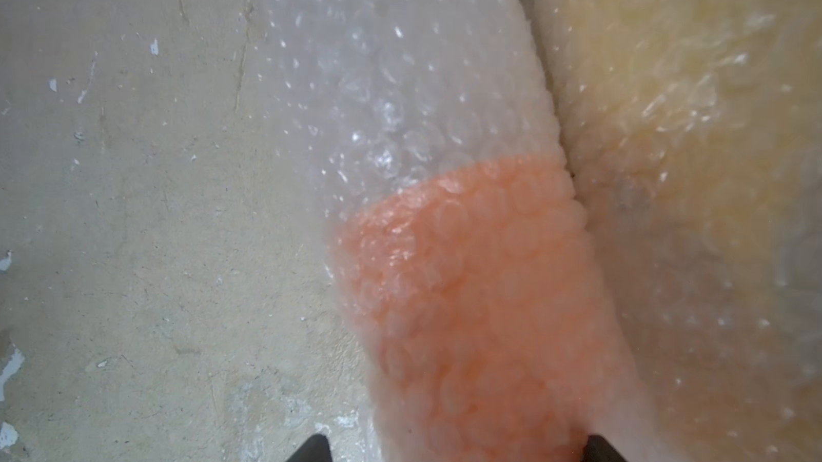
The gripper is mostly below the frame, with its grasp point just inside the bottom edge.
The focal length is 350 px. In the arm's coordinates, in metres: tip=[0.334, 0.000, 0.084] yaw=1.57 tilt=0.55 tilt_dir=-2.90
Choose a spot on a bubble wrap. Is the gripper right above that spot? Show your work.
Bubble wrap: pixel (751, 77)
Where the gripper would land: (476, 381)
Error right in the image: about 0.064 m
Error up in the image: about 0.085 m
Image right, in the arm's axes = (cos(yaw), sin(yaw)) = (cos(1.57), sin(1.57)) = (0.001, 1.000)
Image up, in the arm's axes = (-sin(yaw), cos(yaw)) = (-1.000, 0.001)
Move = error right * image right + error up * image up = 0.064 * (0.001, 1.000) + 0.085 * (-1.000, 0.001) = (-0.085, 0.064) m
Goal = tip + move = (0.334, 0.000) + (-0.085, 0.064) = (0.249, 0.064) m
Length of the move = sqrt((-0.085)^2 + 0.064^2) = 0.106 m
Lined up (within 0.02 m)? 0.106 >= 0.02, so no
